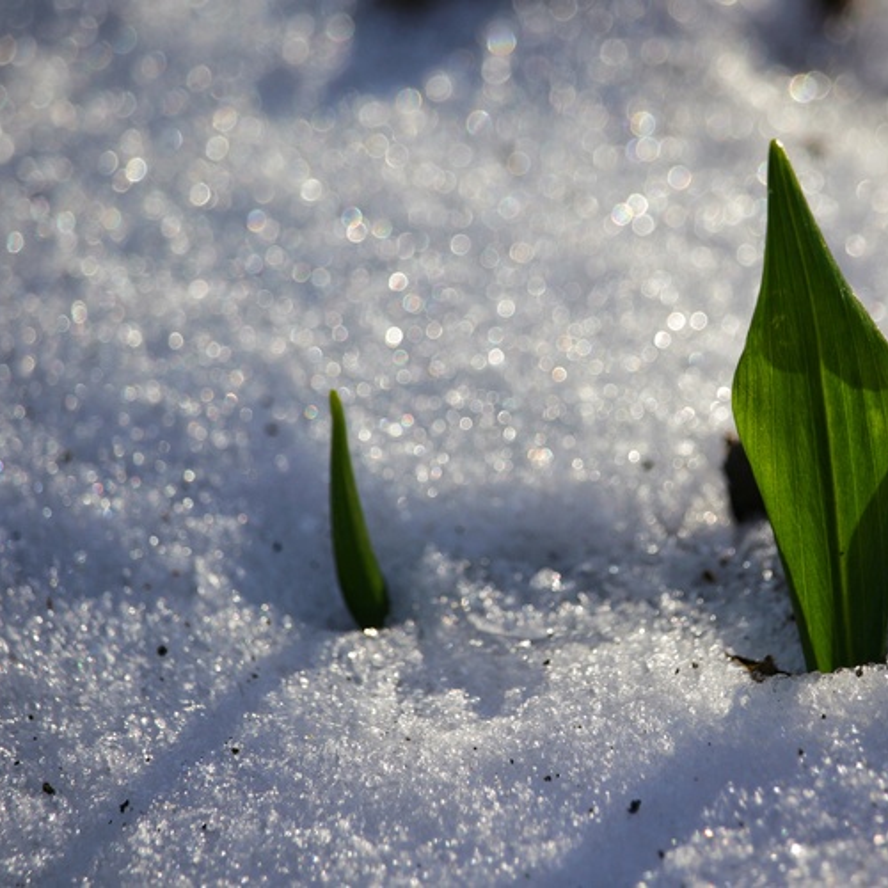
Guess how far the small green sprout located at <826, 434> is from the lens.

0.220 metres

